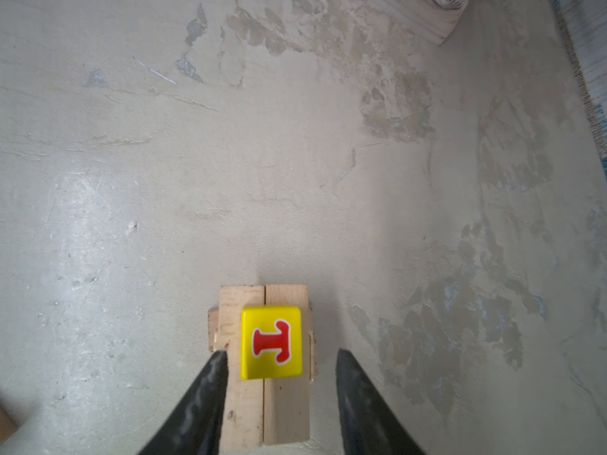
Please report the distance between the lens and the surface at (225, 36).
Its depth is about 0.22 m.

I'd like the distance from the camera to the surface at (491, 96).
Around 0.30 m.

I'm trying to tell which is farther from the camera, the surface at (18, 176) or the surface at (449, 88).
The surface at (449, 88) sits farther back.

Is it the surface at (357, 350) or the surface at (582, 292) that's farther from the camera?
the surface at (582, 292)

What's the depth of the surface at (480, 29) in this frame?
Around 0.31 m.

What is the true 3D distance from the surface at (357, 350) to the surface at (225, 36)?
Close to 0.28 m.

